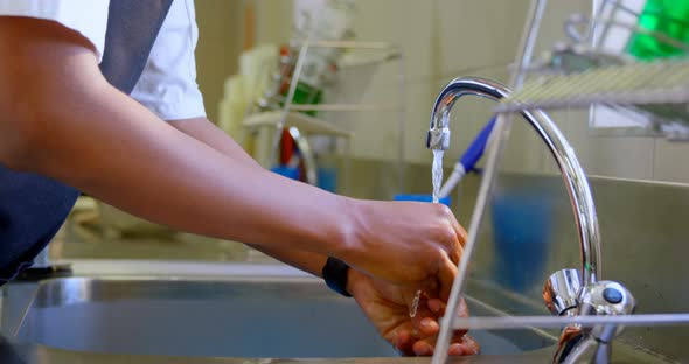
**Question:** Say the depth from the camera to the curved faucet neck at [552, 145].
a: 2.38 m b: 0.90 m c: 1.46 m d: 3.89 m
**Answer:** c

